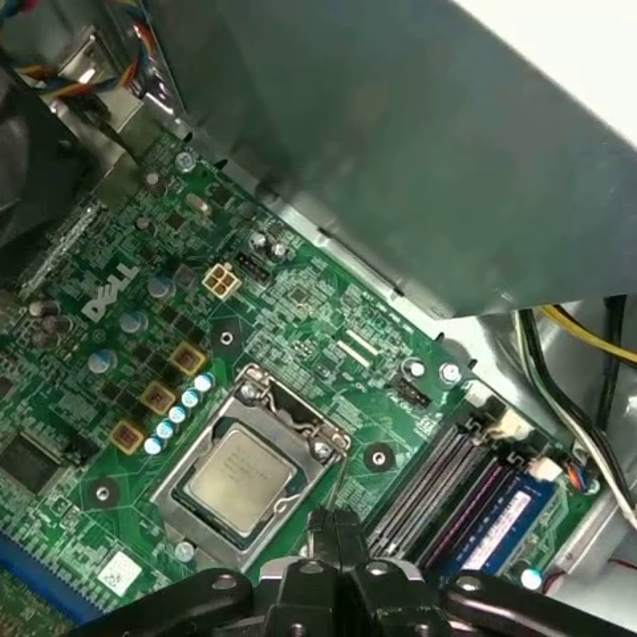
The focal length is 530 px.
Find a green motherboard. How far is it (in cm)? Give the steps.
Position in the image: (171, 288)
Edge pixels: (55, 575), (314, 247)
Span in pixels = sqrt((314 - 55)**2 + (575 - 247)**2) = 418 px
True span ~ 16.0 cm
Depth = focal length * true span / span in pixels = 530 * 16.0 / 418 = 20.3 cm
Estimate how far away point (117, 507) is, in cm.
19.9
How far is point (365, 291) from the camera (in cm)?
20.8
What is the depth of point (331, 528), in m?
0.137
